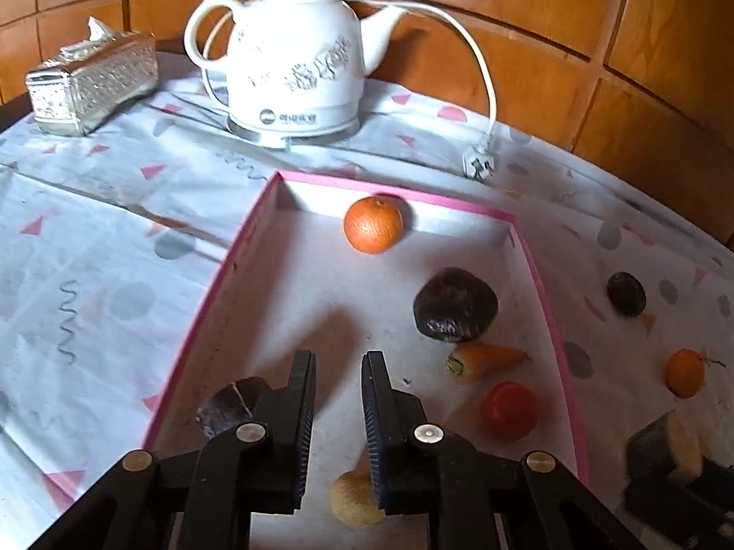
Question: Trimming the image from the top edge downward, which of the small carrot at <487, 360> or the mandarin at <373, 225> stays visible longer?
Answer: the small carrot

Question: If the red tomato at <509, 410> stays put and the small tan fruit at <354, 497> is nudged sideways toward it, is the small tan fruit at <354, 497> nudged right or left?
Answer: right

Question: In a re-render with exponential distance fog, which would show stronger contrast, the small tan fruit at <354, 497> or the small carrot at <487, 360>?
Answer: the small tan fruit

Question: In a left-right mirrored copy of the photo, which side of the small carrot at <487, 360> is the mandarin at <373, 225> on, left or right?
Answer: right

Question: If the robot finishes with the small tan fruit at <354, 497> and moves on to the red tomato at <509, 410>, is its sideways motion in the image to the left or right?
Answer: right

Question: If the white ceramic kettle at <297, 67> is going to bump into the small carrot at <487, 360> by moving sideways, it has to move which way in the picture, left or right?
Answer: right

